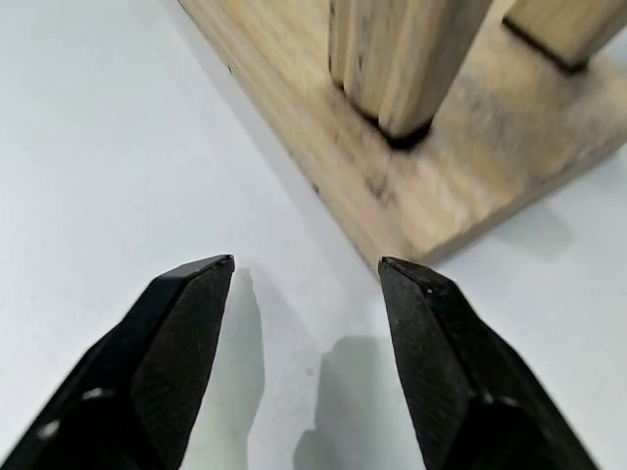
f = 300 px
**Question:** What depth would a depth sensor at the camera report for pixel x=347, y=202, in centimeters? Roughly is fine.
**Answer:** 11 cm

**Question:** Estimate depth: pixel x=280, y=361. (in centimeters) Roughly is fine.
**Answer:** 11 cm

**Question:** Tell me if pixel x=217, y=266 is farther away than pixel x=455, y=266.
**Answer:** no

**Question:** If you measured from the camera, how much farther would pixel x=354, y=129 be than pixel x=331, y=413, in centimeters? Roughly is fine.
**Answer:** 2 cm

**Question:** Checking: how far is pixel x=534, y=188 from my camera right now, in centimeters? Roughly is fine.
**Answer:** 11 cm

